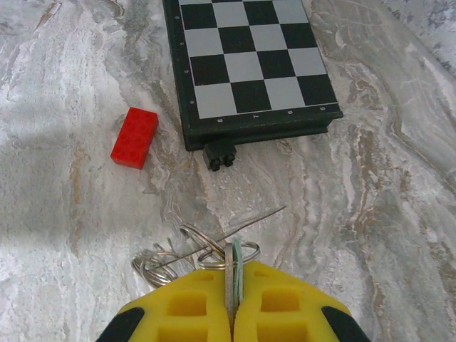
To move the red block at (130,149) to the centre of the picture, should it be slid left or right?
Answer: Right
Which way should the red block at (130,149) be pushed to move it toward the nearest side edge of the photo, left or right?
Answer: Left
